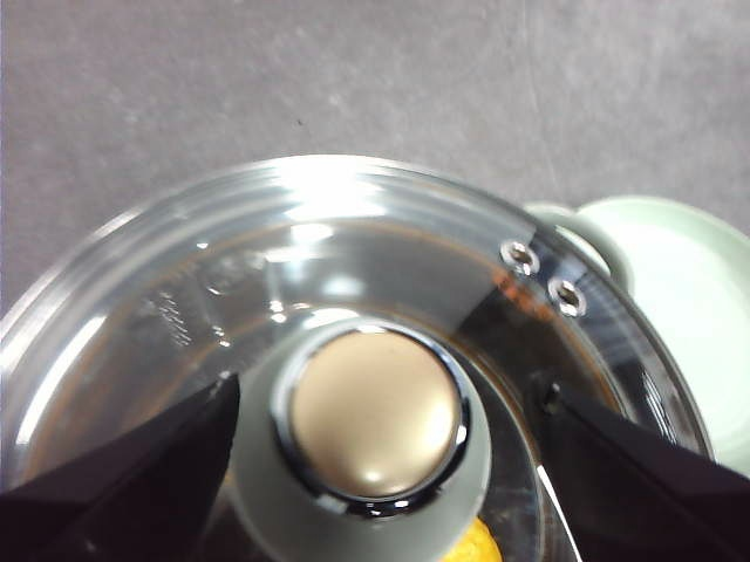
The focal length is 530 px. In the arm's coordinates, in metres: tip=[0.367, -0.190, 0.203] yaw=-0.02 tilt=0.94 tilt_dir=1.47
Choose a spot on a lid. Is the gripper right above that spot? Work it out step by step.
Lid: pixel (387, 305)
Going straight down, the gripper lands at: (383, 389)
Offset right in the image ≈ 0.010 m
Offset up in the image ≈ 0.075 m
Image right, in the arm's axes = (cos(yaw), sin(yaw)) = (cos(-0.02), sin(-0.02)) = (1.000, -0.020)
Image up, in the arm's axes = (-sin(yaw), cos(yaw)) = (0.020, 1.000)
Move = offset right × image right + offset up × image up = 0.010 × (1.000, -0.020) + 0.075 × (0.020, 1.000) = (0.011, 0.075) m
Target = tip + move = (0.367, -0.190) + (0.011, 0.075) = (0.378, -0.115) m
Distance to move = √(0.011² + 0.075²) = 0.076 m
Lined up (within 0.02 m)? 0.076 ≥ 0.02, so no
